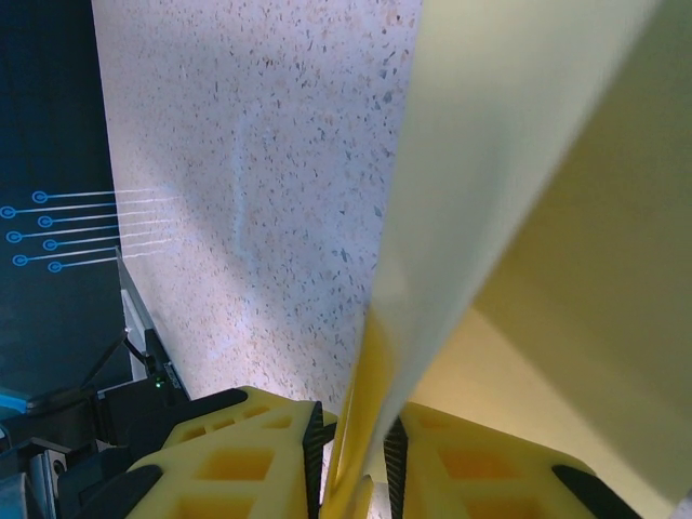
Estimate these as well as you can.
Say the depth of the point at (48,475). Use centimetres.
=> 13.2 cm
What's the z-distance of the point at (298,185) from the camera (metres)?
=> 0.176 m
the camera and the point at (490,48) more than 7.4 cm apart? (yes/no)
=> yes
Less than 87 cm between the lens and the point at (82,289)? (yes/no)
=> yes
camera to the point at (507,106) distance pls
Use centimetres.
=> 9.4 cm
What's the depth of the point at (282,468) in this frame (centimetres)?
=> 6.2 cm
